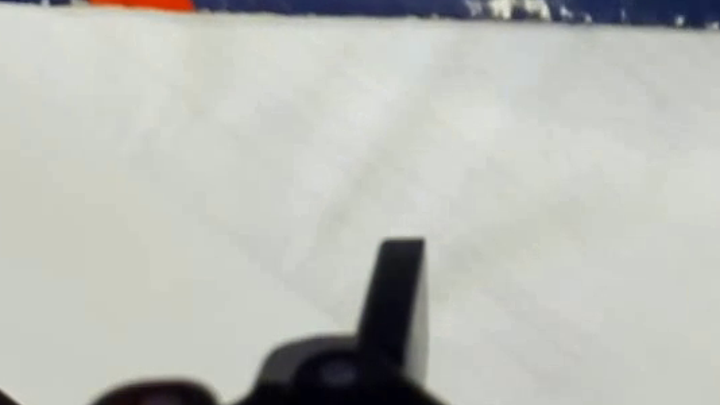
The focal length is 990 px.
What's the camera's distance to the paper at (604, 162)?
~21.8 cm.
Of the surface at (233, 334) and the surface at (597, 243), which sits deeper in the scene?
The surface at (233, 334).
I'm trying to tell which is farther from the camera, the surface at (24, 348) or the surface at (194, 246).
The surface at (24, 348).
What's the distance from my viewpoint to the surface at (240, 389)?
~32.5 cm.
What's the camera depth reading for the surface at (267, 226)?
~27.8 cm.
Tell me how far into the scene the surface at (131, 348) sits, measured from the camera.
~34.0 cm.
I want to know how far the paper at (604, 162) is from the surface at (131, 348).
~18.6 cm.
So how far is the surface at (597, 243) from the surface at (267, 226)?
~9.5 cm.
